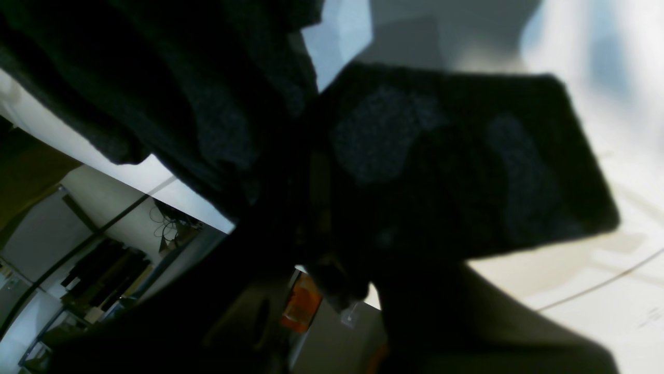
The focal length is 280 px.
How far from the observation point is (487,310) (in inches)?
2.24

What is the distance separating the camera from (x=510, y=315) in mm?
55

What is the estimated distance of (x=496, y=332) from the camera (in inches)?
1.96

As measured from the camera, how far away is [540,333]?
1.95 inches

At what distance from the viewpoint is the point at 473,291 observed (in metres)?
0.063

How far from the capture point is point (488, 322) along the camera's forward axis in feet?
0.174

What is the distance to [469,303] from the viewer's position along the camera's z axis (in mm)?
59

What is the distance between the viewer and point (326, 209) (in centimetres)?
8.9
